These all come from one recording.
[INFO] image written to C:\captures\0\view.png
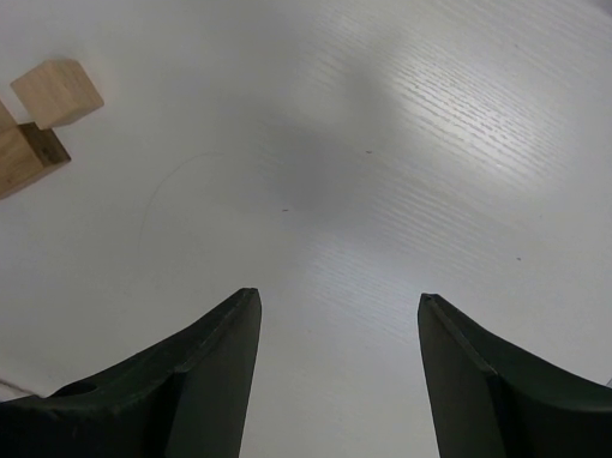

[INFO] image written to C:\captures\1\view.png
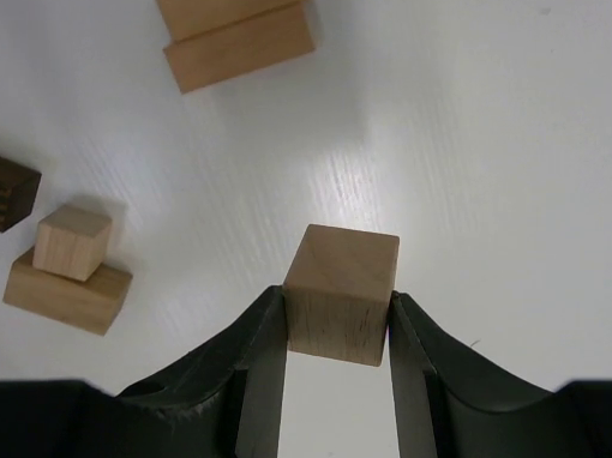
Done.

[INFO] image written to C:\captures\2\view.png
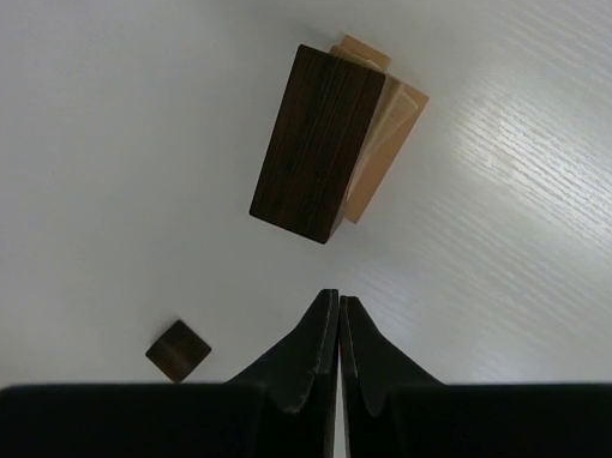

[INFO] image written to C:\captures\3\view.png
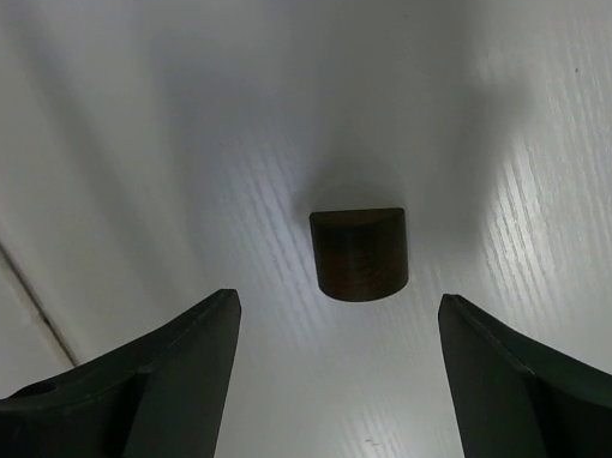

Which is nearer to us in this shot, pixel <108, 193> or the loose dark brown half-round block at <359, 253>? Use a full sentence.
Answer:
Comparing how far pixel <108, 193> and the loose dark brown half-round block at <359, 253> are from the camera, the nearer is the loose dark brown half-round block at <359, 253>.
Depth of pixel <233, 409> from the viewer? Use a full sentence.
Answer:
Seen from the camera, pixel <233, 409> lies at a depth of 0.223 metres.
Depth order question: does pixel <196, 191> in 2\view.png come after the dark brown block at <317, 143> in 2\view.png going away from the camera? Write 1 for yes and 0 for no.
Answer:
1
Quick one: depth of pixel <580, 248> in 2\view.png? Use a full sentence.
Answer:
The z-distance from the camera to pixel <580, 248> in 2\view.png is 0.238 metres.
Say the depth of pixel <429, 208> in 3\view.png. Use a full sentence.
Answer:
The distance between the camera and pixel <429, 208> in 3\view.png comes out to 0.168 metres.
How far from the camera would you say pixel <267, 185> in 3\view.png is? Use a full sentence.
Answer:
The depth of pixel <267, 185> in 3\view.png is 0.178 metres.
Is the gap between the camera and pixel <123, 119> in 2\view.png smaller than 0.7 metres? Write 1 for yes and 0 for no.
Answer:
1
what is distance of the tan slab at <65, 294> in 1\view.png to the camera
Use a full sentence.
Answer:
From the lens, the tan slab at <65, 294> in 1\view.png is about 0.285 metres away.
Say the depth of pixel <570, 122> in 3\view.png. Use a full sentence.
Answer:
The distance between the camera and pixel <570, 122> in 3\view.png comes out to 0.147 metres.
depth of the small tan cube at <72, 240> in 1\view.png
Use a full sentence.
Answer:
The camera is separated from the small tan cube at <72, 240> in 1\view.png by 0.272 metres.
